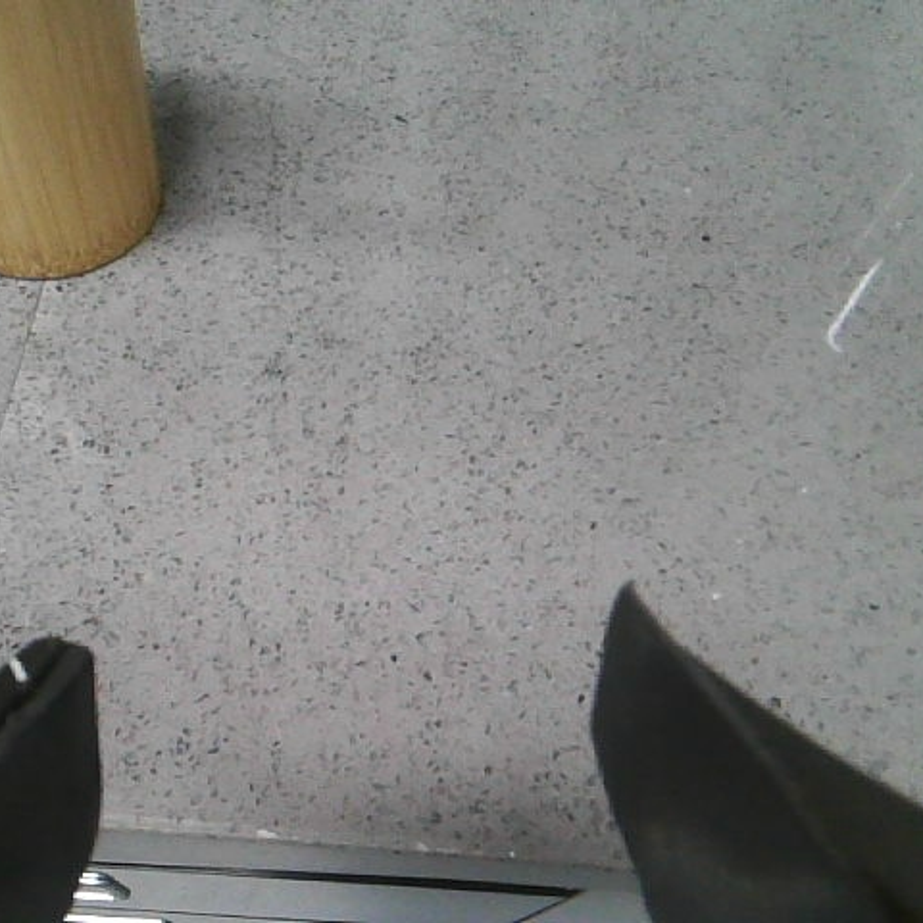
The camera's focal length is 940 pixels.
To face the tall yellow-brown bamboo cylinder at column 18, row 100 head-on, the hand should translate 4 inches left and 3 inches up.
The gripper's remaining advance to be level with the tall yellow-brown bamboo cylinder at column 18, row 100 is 7 inches.
